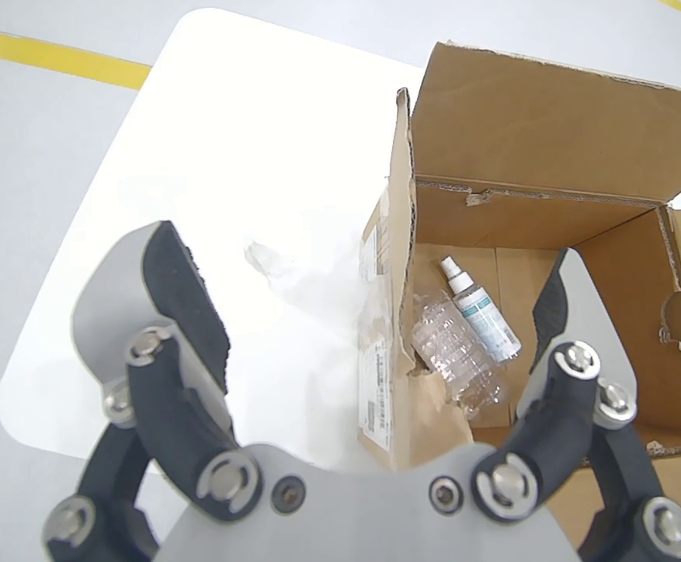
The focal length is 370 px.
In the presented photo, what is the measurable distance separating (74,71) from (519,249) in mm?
1384

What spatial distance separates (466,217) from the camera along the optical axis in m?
0.398

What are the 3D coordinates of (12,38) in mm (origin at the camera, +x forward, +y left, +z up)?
(1094, 1054, 762)

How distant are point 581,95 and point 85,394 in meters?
0.526

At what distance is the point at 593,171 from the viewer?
31.8 centimetres

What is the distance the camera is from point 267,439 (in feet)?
1.338

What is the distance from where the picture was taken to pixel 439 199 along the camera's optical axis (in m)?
0.362

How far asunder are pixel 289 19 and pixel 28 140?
0.927m

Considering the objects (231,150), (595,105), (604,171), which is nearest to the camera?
(595,105)

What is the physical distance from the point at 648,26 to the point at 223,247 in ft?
8.147

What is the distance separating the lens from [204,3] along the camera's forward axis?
122.4 centimetres

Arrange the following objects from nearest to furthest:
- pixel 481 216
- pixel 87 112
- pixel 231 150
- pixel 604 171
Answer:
pixel 604 171
pixel 481 216
pixel 231 150
pixel 87 112

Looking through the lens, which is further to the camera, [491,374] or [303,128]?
[303,128]

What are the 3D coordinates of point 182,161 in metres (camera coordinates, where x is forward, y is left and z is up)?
(0.457, 0.197, 0.147)

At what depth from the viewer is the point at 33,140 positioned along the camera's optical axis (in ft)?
3.427

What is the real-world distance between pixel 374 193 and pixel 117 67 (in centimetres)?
114.3

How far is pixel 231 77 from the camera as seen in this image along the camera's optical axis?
491 mm

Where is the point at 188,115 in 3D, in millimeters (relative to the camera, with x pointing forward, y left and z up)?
(471, 199, 215)

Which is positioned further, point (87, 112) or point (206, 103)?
point (87, 112)

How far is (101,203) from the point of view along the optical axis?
433mm

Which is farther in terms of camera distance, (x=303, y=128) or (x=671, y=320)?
(x=303, y=128)

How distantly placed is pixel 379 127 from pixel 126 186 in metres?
0.332

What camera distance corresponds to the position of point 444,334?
41.7cm
